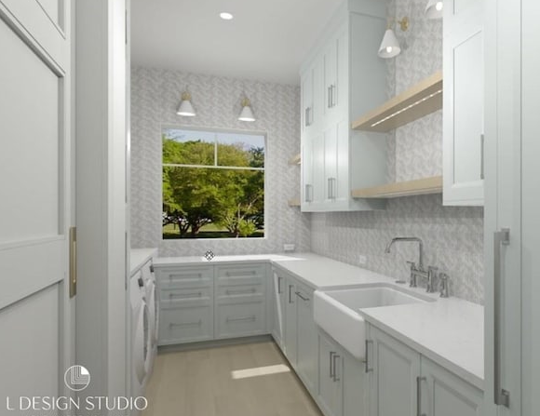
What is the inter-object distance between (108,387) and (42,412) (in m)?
0.25

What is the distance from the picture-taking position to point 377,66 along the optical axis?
2.52m

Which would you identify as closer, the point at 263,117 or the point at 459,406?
the point at 459,406

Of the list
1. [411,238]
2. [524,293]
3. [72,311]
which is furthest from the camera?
[411,238]

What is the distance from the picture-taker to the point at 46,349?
0.78 metres

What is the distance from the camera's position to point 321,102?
9.67ft

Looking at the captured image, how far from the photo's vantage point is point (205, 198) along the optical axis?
425 centimetres

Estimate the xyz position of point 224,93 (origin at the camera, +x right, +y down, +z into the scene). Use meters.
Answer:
(-0.55, -1.40, 4.01)

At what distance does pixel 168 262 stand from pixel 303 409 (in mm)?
1895

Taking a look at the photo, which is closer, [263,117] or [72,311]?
[72,311]

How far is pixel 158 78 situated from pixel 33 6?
3393mm

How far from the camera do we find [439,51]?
1.98 meters

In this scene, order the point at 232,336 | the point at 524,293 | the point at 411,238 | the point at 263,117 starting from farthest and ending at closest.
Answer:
1. the point at 263,117
2. the point at 232,336
3. the point at 411,238
4. the point at 524,293

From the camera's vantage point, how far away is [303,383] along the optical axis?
254cm

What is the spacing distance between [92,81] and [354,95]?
6.38 ft

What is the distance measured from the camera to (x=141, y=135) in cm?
374

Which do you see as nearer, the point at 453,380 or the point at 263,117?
the point at 453,380

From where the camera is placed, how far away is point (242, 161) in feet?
14.1

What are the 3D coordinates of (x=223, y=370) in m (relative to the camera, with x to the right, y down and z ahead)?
(-0.41, 1.45, 2.85)

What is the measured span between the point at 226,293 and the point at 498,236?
2.95 meters

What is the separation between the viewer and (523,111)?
73cm

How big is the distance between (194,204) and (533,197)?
3832 millimetres

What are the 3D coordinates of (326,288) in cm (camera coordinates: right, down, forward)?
(37, 54, 211)
